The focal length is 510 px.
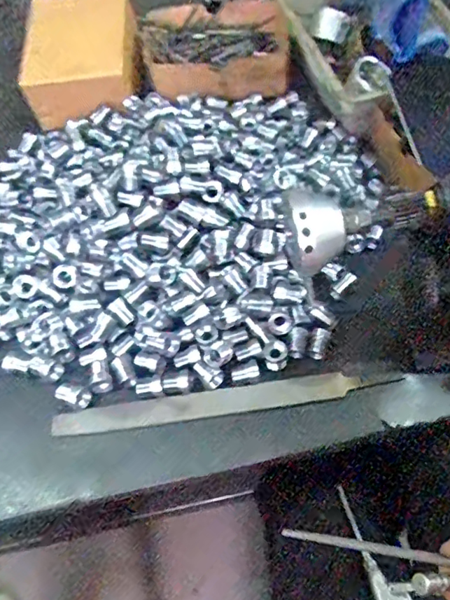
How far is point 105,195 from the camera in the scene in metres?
0.481

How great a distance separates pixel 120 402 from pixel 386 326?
24.5 cm

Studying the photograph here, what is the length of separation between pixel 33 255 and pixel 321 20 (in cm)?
44.1

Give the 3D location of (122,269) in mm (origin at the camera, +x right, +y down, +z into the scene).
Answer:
(-93, -24, 495)

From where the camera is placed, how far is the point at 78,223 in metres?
0.510

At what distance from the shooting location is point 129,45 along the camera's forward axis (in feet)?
2.267

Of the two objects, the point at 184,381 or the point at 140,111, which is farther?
the point at 140,111

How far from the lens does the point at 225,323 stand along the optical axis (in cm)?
46.2

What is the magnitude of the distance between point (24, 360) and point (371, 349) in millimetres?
309

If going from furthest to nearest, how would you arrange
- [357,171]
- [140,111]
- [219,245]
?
[140,111] → [357,171] → [219,245]

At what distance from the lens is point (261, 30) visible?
0.697m

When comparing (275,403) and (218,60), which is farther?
(218,60)

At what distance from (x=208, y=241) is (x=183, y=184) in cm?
5.6

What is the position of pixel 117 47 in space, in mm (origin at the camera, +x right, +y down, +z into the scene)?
(-123, -295, 682)

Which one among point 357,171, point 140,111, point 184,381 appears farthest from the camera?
point 140,111

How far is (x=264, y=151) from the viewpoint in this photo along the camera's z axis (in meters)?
0.567

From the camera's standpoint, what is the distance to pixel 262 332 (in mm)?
459

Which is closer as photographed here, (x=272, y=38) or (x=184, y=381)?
(x=184, y=381)

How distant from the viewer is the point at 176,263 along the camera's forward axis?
49.5 centimetres

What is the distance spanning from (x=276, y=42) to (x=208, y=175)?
27.0 cm

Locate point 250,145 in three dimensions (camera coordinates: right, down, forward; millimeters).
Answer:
(29, -158, 568)

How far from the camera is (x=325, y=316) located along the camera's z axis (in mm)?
461

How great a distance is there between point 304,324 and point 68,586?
587mm
